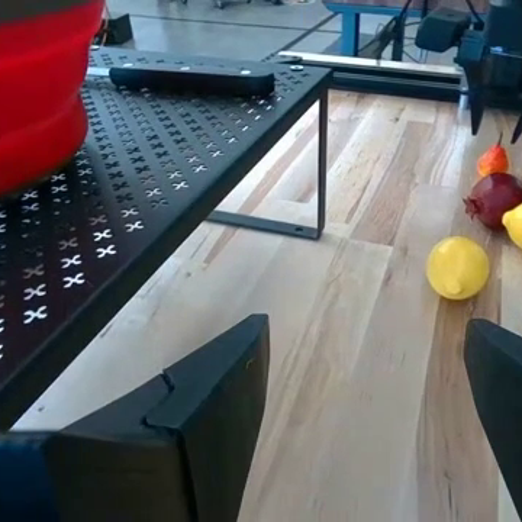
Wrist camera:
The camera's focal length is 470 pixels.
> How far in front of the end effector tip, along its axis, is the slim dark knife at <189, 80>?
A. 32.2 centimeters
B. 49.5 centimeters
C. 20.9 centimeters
C
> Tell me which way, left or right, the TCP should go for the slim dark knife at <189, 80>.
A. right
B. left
B
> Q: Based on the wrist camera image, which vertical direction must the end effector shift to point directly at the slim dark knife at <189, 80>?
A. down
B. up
B
